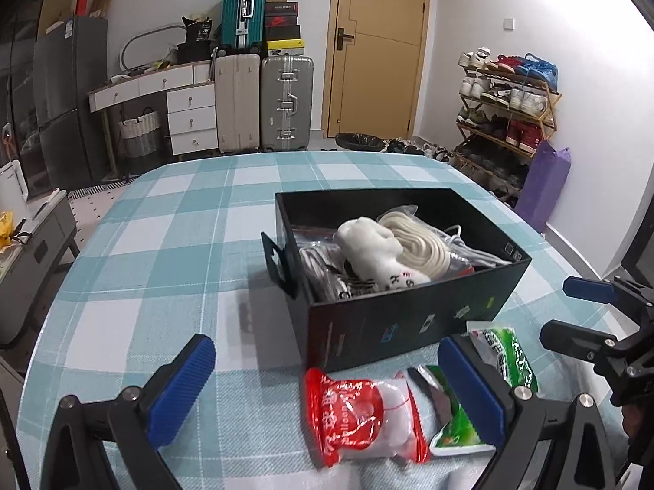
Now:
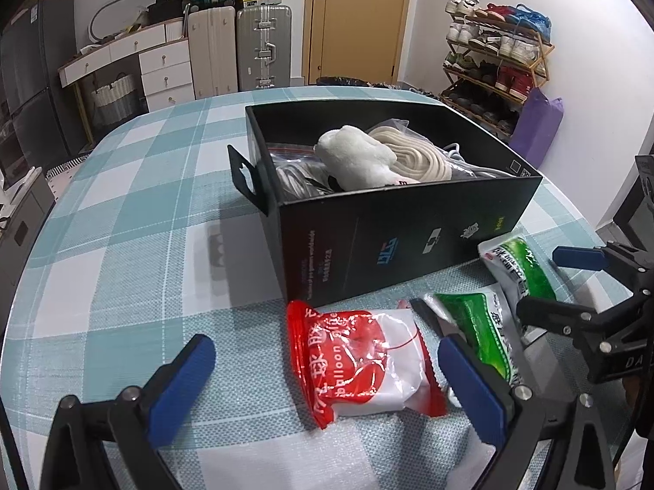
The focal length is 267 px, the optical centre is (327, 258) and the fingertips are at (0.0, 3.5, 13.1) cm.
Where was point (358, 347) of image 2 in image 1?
[361, 407]
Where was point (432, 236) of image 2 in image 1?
[427, 320]
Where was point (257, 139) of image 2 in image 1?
[285, 226]
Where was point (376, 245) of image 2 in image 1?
[380, 330]
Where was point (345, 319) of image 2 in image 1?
[352, 385]
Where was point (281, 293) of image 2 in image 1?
[301, 360]
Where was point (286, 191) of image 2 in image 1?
[308, 274]
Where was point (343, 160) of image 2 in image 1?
[357, 252]
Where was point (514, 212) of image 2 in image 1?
[504, 293]
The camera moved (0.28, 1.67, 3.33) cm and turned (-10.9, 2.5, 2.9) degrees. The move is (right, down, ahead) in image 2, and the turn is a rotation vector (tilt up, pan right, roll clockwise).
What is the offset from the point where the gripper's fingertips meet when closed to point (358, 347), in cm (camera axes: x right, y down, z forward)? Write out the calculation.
Match in image 1: (361, 407)
Lens distortion: too large to triangulate
Estimated depth ≈ 10.8 cm
Right of the camera ≈ 1.3 cm
Down from the camera ≈ 3.8 cm
Offset = (right, down, depth) - fingertips = (1.3, 3.8, 10.8) - (0.0, 3.5, 13.1) = (1.3, 0.3, -2.3) cm
Between the fingers? yes
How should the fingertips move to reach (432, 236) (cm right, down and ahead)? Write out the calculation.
Match in image 1: (427, 320)
Lens distortion: too large to triangulate
Estimated depth ≈ 13.2 cm
Right of the camera ≈ 5.5 cm
Down from the camera ≈ -1.2 cm
Offset = (right, down, depth) - fingertips = (5.5, -1.2, 13.2) - (0.0, 3.5, 13.1) = (5.5, -4.7, 0.1) cm
Between the fingers? no
